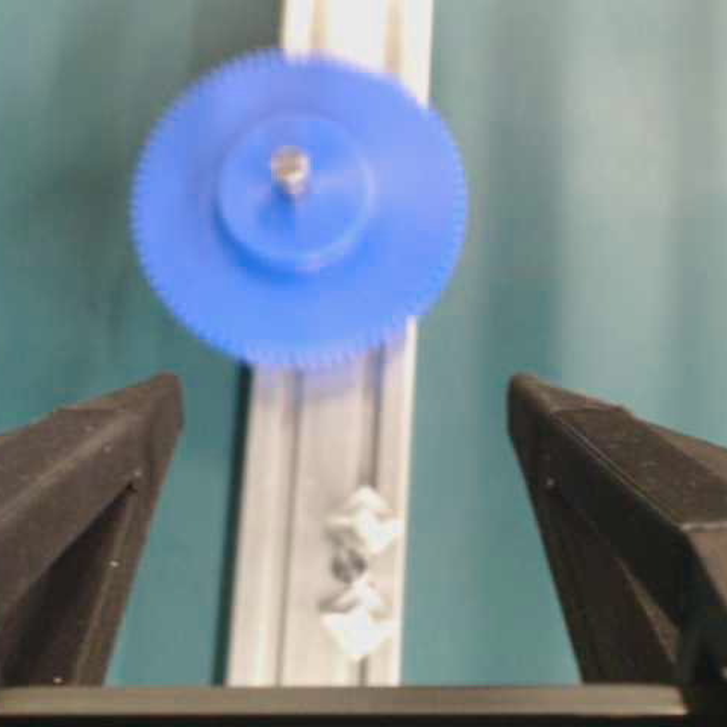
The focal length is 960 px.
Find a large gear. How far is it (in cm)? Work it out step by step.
Position in the image: (299, 190)
Endpoints: (141, 161), (453, 265)
Apparent size = √((453 - 141)² + (265 - 161)²) = 329 px
Physical size ≈ 12.1 cm
Depth = focal length × physical size / apparent size = 960 × 12.1 / 329 = 35.3 cm
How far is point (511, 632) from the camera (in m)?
0.364
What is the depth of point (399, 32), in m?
0.409
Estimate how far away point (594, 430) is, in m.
0.129
